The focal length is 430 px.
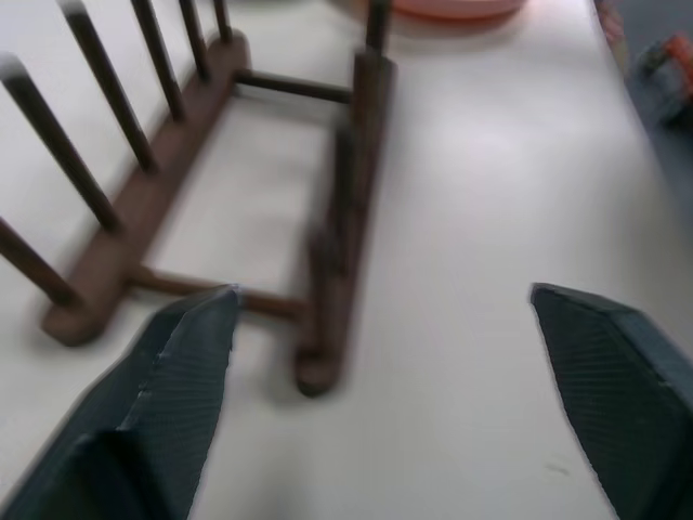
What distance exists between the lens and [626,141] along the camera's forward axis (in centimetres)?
27.7

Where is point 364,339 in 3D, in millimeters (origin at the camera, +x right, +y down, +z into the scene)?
(8, 34, 188)

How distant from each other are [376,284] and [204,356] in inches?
5.13

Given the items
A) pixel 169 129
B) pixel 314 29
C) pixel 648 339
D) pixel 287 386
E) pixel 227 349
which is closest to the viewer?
pixel 648 339

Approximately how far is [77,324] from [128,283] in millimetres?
29

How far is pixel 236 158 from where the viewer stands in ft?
0.811

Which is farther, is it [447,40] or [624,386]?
[447,40]

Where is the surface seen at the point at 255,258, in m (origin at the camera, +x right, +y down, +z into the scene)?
(-0.045, -0.002, 0.209)

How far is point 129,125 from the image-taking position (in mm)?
193

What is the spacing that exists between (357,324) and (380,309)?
1.3cm

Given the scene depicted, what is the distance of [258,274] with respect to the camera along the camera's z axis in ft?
0.668

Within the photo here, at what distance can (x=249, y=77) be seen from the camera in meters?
0.264

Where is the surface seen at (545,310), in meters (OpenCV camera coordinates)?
(0.045, 0.011, 0.097)

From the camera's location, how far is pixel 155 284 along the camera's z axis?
0.617 feet

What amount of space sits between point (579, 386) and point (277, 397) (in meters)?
0.119

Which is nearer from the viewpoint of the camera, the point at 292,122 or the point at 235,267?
the point at 235,267

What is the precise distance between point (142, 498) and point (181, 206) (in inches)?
7.33

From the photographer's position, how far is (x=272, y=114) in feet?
0.881

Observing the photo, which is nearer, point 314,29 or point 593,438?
point 593,438

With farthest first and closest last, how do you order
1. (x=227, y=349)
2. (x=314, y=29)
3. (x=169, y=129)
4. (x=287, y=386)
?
(x=314, y=29)
(x=169, y=129)
(x=287, y=386)
(x=227, y=349)

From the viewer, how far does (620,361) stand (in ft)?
0.225

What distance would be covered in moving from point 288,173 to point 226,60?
3.40 inches

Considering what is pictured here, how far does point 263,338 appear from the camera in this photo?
0.186 m
